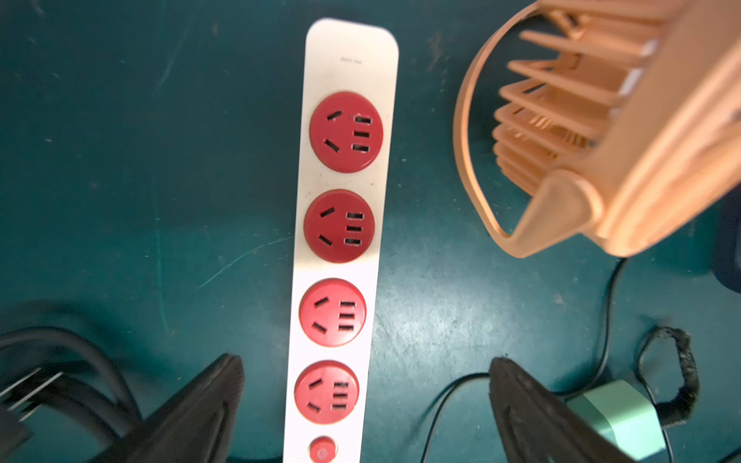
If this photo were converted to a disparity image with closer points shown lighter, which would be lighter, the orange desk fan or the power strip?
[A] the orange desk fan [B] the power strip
[A] the orange desk fan
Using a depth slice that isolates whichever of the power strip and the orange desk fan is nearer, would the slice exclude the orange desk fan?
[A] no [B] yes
[A] no
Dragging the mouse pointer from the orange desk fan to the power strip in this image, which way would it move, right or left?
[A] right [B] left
[B] left
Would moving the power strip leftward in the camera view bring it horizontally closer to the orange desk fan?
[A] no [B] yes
[A] no
